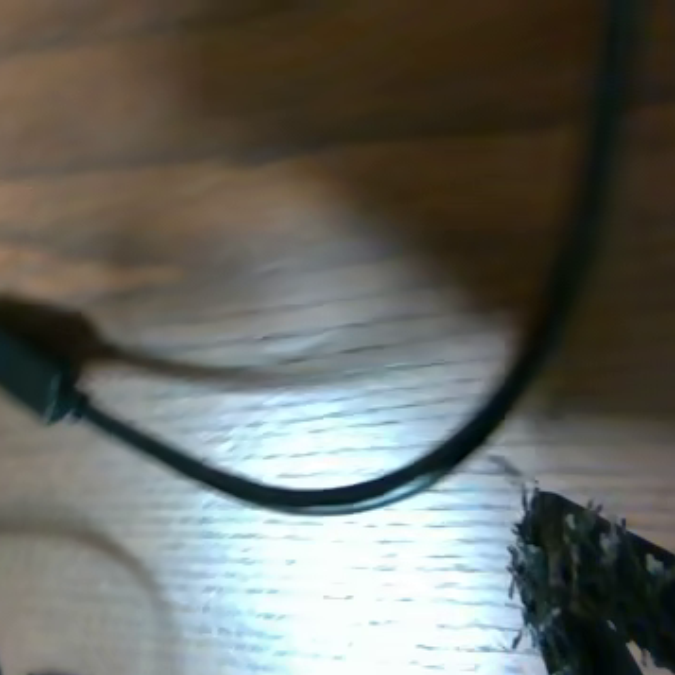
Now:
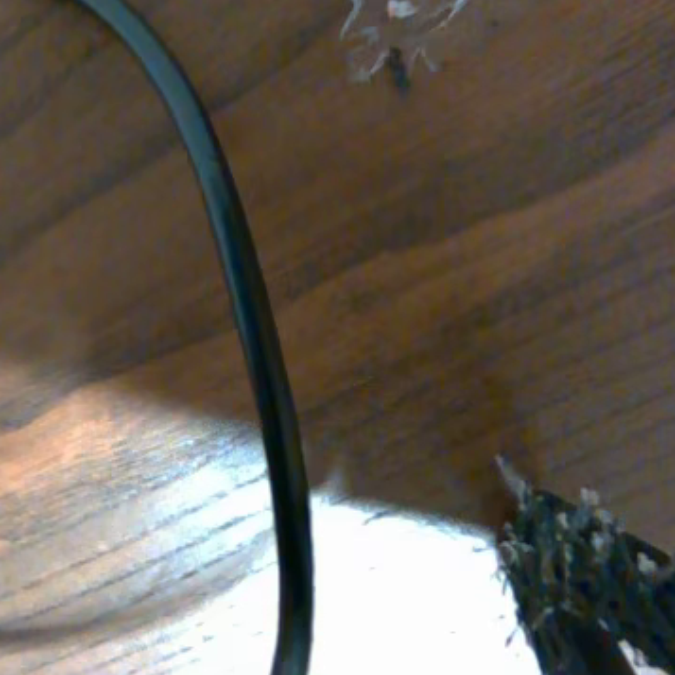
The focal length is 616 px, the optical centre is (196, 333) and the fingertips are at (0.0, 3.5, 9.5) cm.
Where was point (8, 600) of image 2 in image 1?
[163, 328]
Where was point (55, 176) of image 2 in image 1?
out of view
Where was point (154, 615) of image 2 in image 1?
[295, 380]
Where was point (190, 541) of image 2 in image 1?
[364, 321]
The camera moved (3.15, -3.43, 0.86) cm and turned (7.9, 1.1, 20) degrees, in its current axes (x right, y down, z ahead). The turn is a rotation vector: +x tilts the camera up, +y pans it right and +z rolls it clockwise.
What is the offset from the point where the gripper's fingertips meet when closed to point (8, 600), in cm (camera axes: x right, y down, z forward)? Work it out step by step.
Same point in image 1: (163, 328)
Lens distortion: small
Without the rotation = (163, 328) rotated by (-7.9, -1.1, -20) degrees = (166, 426)
Parallax in y = 426 − 600 = -174 px
Pixels from centre = 426 − 333 = 93 px
Depth = (focal length × move down − pixels from centre × move ahead) ÷ parallax = (616 × (-3.43) − 93 × 0.86) ÷ (-174) = (-2112.88 − 79.98) ÷ (-174) = -2192.86 ÷ (-174) = 12.6 cm
Right of the camera = (x − centre x) × depth ÷ focal length = (8 − 196) × 12.6 ÷ 616 = -3.8 cm
Down from the camera = (y − centre y) × depth ÷ focal length = (600 − 333) × 12.6 ÷ 616 = 5.5 cm
Offset = (right, down, depth) − fingertips = (-3.8, 5.5, 12.6) − (0.0, 3.5, 9.5) = (-3.8, 2.0, 3.1) cm
Between the fingers? no
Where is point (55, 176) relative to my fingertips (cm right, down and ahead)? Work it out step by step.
Same point in image 1: out of view, so can't triangulate
Depth by eye ≈ 10.2 cm
Right of the camera = (x − centre x) × depth ÷ focal length = (55 − 196) × 10.2 ÷ 616 = -2.3 cm
Down from the camera = (y − centre y) × depth ÷ focal length = (176 − 333) × 10.2 ÷ 616 = -2.6 cm
Offset = (right, down, depth) − fingertips = (-2.3, -2.6, 10.2) − (0.0, 3.5, 9.5) = (-2.3, -6.1, 0.7) cm
Between the fingers? no
